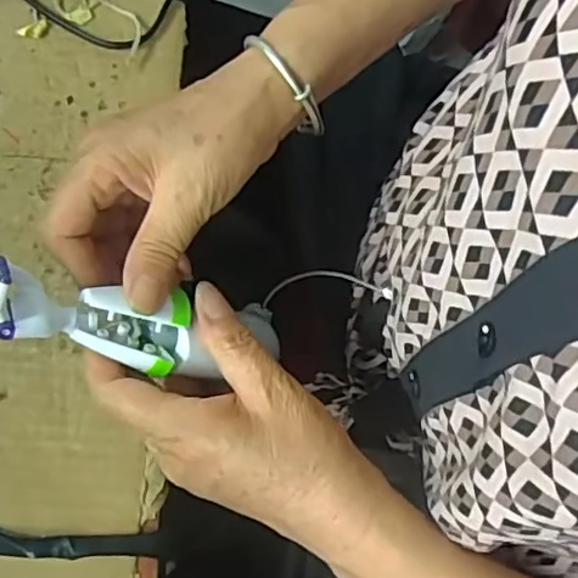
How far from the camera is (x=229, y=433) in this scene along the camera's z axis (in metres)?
0.271

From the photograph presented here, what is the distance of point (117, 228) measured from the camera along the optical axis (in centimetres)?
31.3

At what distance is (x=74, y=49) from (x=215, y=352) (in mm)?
212

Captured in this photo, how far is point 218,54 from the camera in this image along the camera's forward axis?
1.692ft

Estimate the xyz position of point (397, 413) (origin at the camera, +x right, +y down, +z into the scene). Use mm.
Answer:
(58, 68, 383)

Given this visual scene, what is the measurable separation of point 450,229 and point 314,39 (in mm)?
110

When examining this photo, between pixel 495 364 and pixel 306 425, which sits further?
pixel 306 425

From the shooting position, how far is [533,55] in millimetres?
186

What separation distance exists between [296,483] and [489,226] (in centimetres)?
12.5

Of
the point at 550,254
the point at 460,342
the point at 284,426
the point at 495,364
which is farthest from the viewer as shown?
the point at 284,426

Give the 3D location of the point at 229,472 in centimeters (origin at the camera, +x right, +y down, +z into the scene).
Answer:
(-2.4, 7.3, 27.2)

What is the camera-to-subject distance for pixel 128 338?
29.0 cm

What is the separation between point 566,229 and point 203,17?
1.280 feet

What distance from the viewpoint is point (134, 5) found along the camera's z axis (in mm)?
399

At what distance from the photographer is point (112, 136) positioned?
269mm

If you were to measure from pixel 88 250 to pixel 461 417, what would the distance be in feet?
0.537

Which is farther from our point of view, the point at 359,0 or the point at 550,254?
the point at 359,0

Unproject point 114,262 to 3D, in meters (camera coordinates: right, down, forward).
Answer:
(-0.081, -0.012, 0.312)

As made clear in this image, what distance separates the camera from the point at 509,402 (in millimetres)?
217

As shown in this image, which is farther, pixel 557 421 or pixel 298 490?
pixel 298 490

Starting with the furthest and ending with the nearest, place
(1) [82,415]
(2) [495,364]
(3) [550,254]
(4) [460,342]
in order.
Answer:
1. (1) [82,415]
2. (4) [460,342]
3. (2) [495,364]
4. (3) [550,254]

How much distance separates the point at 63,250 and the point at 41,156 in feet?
0.389

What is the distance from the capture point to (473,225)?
0.747 ft
